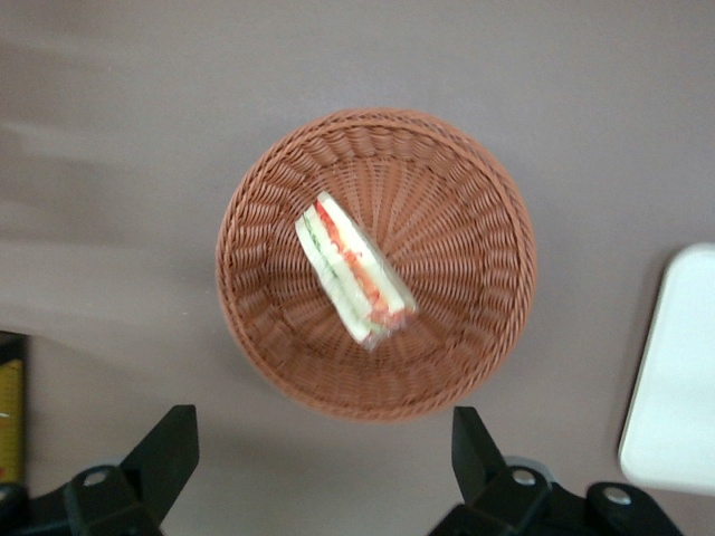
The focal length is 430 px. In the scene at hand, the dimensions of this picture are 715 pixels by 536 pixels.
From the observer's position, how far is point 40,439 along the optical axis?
0.496 metres

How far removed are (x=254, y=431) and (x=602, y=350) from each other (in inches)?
15.43

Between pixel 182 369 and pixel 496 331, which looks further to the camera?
pixel 182 369

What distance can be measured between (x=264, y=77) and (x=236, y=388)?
326 mm

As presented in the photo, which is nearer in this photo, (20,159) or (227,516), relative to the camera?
(20,159)

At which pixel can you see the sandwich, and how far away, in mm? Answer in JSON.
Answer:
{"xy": [352, 280], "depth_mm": 348}

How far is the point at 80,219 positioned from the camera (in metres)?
0.448

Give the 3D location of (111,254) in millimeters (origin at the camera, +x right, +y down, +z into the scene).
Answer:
(-263, -21, 454)

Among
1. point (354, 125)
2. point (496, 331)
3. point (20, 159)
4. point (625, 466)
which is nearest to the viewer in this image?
point (354, 125)

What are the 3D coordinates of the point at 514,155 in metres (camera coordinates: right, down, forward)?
(0.152, -0.117, 0.426)

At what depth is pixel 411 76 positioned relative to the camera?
1.361 feet

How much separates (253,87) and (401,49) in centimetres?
14.8

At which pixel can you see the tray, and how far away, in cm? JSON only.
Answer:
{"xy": [676, 381], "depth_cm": 46.2}

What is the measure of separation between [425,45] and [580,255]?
25.9 centimetres

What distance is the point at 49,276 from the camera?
0.460 m

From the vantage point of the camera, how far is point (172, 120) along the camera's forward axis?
428 millimetres

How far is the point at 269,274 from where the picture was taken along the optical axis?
444 millimetres

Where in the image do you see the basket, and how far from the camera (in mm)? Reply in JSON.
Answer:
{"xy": [469, 247], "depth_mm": 429}

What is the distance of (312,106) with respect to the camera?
42.2 cm

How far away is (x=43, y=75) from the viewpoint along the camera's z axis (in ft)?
1.388
